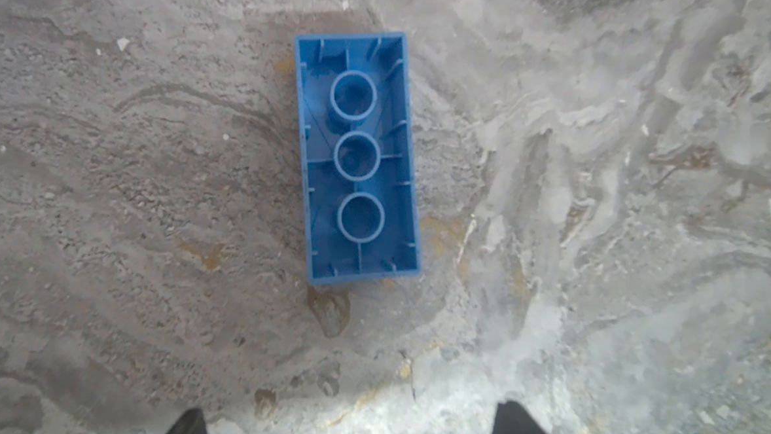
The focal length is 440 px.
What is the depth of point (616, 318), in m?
0.152
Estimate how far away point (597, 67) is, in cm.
15.5
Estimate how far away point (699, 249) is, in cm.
15.7
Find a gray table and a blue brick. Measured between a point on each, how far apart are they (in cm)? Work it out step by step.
Gray table: pixel (8, 116), depth ≈ 13.2 cm
Blue brick: pixel (358, 158), depth ≈ 12.7 cm
Difference in the image plane ≈ 10.5 cm
Depth difference = 13.2 − 12.7 = 0.5 cm
Total distance = √(difference in the image plane² + depth difference²) = √(10.5² + 0.5²) = 10.5 cm
